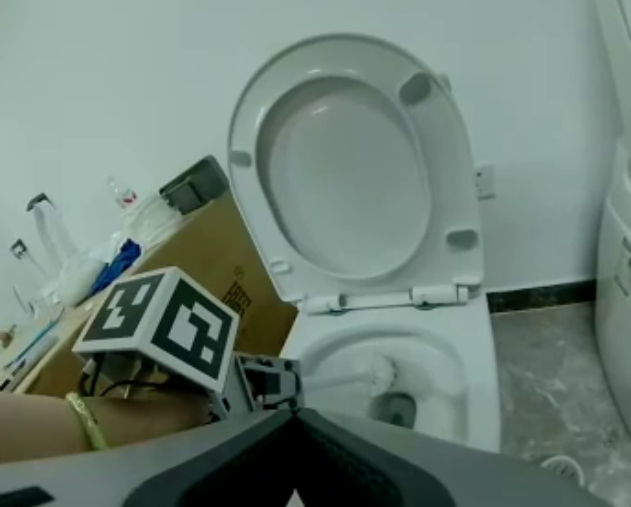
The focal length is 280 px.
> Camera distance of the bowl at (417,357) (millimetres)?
Close to 465 mm.
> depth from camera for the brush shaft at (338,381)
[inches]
Depth: 19.8 in.
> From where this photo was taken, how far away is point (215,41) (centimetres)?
Point (215,41) sits about 56.2 cm away.
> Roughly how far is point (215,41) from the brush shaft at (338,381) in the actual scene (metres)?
Looks like 0.820 m.
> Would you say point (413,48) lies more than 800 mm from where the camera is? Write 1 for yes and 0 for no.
0
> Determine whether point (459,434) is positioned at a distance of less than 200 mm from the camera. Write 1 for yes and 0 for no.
0
